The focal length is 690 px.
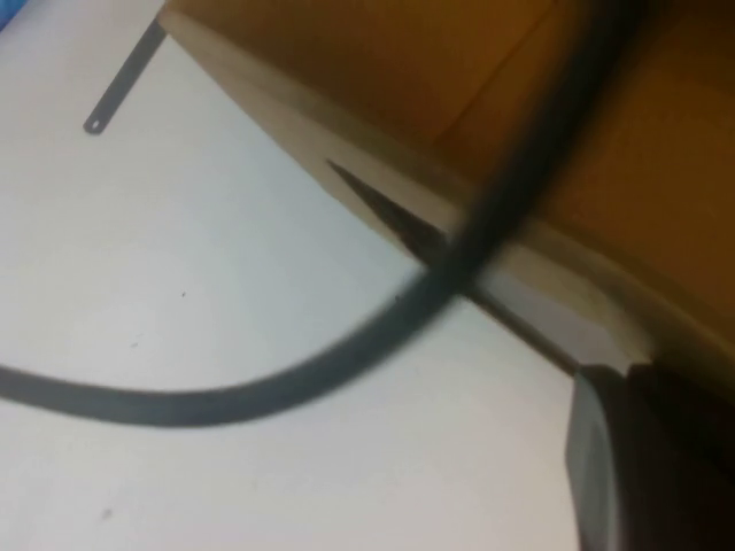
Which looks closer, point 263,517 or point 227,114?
point 263,517

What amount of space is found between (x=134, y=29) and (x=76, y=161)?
14.6cm

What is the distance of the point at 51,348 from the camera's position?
55.6 cm

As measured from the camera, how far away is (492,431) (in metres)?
0.39

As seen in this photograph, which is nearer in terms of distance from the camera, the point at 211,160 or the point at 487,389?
the point at 487,389

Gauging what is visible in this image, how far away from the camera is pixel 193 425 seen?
472 millimetres

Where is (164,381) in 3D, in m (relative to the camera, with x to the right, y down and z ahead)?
(-0.138, 0.070, 0.496)

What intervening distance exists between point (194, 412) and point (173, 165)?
21.7 centimetres

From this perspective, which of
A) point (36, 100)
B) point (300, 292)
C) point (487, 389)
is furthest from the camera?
point (36, 100)

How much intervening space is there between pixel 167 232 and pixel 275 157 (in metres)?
0.11

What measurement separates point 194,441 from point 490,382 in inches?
8.02

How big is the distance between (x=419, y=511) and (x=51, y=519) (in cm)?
27.3

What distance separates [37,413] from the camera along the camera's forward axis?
0.54 metres

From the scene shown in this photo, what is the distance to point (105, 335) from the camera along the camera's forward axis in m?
0.54

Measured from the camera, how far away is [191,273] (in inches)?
20.71

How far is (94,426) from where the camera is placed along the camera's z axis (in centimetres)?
50.7

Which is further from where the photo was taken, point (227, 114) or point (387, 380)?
point (227, 114)

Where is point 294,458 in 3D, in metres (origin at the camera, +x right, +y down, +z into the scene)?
(-0.039, 0.109, 0.431)

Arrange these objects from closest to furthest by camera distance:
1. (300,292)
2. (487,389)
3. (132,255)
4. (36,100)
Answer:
(487,389) → (300,292) → (132,255) → (36,100)

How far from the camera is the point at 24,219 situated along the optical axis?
2.078ft

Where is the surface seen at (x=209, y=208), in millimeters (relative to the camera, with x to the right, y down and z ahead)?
(-116, -59, 544)

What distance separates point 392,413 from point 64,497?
25.1 centimetres

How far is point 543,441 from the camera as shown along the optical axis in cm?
37.4
